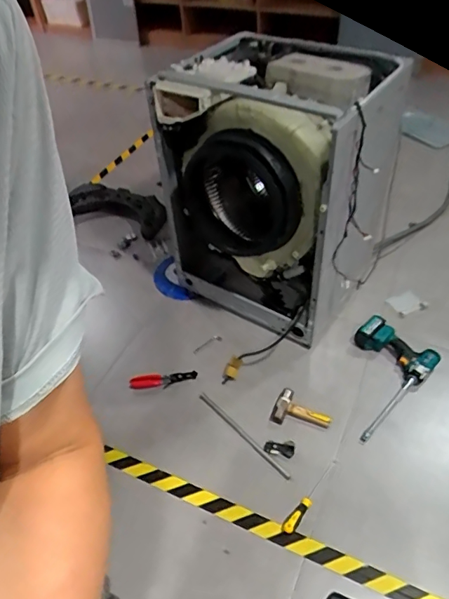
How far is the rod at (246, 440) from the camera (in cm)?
143.7
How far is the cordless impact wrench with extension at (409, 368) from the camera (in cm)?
150.2
